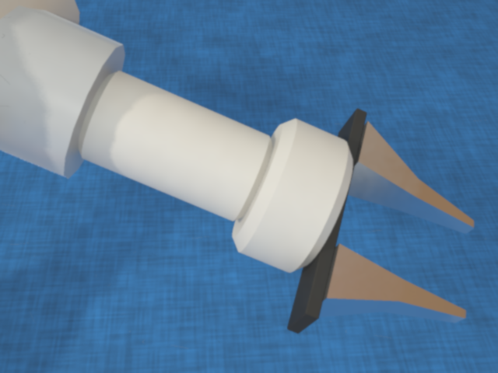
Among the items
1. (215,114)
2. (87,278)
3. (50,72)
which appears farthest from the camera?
(87,278)

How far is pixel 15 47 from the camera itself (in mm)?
238

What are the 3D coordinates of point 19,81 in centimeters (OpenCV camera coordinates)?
(-9.0, -4.1, 23.7)

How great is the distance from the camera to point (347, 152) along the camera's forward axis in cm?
26.1

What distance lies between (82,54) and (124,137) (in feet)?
0.121

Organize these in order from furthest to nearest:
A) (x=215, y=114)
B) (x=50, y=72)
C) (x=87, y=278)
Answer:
(x=87, y=278)
(x=215, y=114)
(x=50, y=72)

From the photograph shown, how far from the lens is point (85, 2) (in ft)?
3.577

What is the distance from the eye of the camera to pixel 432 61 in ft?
3.244

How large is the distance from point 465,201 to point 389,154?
50.5cm

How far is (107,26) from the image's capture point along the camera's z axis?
3.393ft

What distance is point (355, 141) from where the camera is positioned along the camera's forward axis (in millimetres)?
293

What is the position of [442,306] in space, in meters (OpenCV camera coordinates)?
(0.086, 0.053, 0.269)

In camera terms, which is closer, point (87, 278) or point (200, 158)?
point (200, 158)

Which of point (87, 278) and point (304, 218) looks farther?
point (87, 278)

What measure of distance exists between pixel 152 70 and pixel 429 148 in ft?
1.420

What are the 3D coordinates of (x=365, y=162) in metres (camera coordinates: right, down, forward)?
(0.055, -0.012, 0.285)

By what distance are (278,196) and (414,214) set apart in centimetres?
9.1

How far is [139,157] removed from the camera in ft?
0.837

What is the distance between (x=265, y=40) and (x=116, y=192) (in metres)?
0.417

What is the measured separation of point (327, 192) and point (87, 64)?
0.360 ft

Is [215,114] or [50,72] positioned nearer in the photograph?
[50,72]

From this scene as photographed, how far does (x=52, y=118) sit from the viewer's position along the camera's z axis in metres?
0.239

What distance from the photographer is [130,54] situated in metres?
0.974
